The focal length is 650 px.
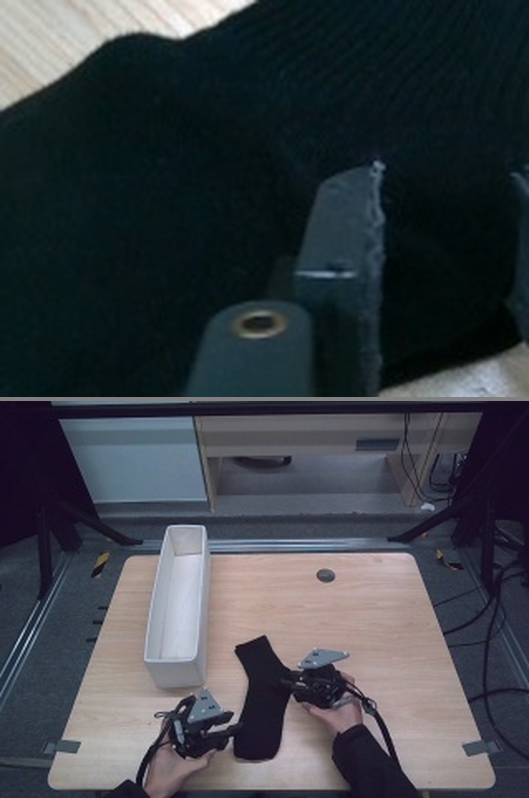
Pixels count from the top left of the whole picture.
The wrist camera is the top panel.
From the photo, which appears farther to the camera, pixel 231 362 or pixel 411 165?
pixel 411 165

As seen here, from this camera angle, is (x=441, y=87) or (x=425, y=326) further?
(x=441, y=87)

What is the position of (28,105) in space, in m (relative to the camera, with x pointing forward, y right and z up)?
(0.166, -0.054, 0.022)

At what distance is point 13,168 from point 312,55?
7.1 centimetres

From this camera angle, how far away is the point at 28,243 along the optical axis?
0.140 meters

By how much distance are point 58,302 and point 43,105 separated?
0.216 feet

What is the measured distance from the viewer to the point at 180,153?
0.128 metres

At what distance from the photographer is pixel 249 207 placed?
119mm

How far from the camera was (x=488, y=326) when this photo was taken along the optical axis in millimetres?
95

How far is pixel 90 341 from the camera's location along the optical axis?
106 millimetres

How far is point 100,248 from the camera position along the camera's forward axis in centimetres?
12.0

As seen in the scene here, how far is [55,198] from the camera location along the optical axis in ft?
0.481

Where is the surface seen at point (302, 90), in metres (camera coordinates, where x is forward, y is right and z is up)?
(0.138, 0.009, 0.023)

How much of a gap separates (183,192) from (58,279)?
0.025 meters

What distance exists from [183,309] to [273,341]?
4.2 cm

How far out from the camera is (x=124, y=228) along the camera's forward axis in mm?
121

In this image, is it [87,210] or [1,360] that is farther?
[87,210]

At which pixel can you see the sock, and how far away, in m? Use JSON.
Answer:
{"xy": [255, 165], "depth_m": 0.122}
